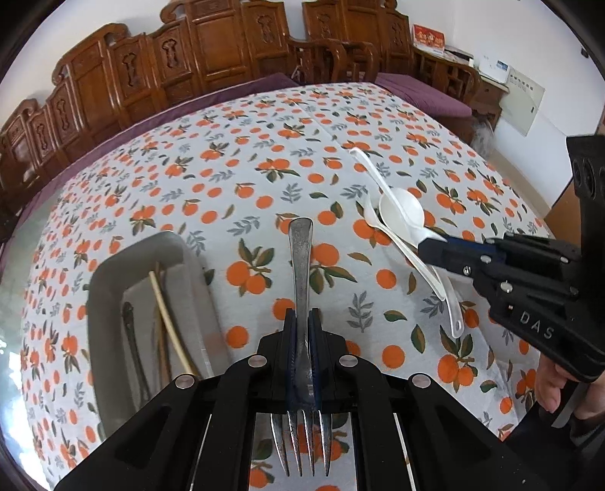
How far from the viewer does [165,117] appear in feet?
2.632

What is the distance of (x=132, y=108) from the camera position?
0.804 metres

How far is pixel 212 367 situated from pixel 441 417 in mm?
130

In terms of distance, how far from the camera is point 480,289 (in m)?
0.100

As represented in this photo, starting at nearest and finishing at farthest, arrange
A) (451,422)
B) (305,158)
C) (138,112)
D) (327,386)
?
(451,422), (327,386), (305,158), (138,112)

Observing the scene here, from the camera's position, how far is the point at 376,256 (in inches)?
9.12

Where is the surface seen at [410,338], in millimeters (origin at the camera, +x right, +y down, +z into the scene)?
(96, 82, 182)

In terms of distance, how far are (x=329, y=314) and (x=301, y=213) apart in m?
0.122

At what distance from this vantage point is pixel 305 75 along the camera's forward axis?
0.833 meters

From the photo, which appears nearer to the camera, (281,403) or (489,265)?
(281,403)

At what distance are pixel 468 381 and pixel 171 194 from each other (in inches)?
17.03

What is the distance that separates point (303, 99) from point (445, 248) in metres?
0.505

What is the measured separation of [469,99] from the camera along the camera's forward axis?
0.833 meters

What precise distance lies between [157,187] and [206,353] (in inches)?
11.95

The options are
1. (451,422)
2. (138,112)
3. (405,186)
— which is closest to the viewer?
(451,422)

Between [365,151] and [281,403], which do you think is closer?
[281,403]

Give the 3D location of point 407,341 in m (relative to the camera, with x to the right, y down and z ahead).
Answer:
(0.094, 0.084, 0.181)

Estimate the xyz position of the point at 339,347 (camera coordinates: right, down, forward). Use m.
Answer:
(0.016, 0.042, 0.090)

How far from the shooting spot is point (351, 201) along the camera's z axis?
0.909ft

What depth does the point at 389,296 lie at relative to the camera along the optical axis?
0.206 m

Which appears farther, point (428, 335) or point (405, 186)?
point (405, 186)

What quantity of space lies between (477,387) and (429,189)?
0.854 feet

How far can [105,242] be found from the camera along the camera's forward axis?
0.855 feet
